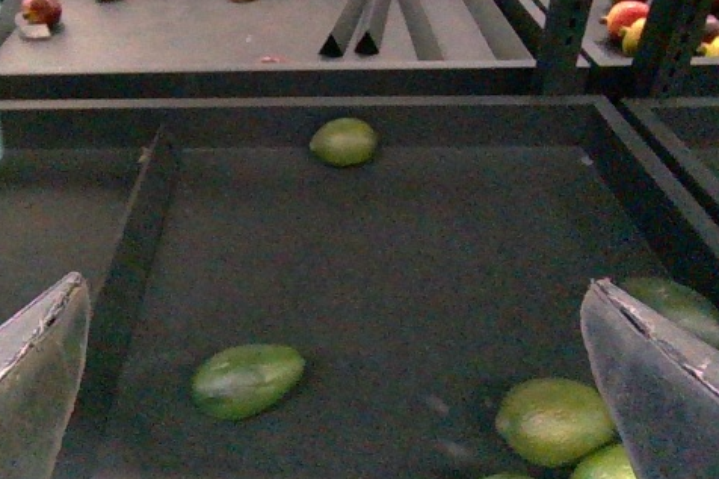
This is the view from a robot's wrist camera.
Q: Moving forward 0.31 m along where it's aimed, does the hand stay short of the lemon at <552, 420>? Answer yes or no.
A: no
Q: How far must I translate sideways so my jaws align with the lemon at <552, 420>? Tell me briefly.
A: 0.197 m right to line up with the lemon at <552, 420>.
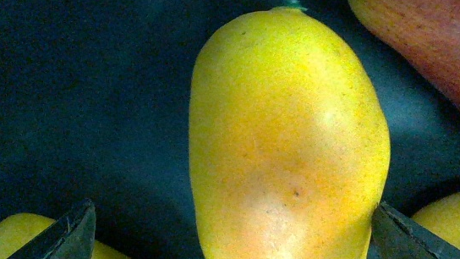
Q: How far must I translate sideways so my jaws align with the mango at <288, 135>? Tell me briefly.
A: 0.014 m right to line up with the mango at <288, 135>.
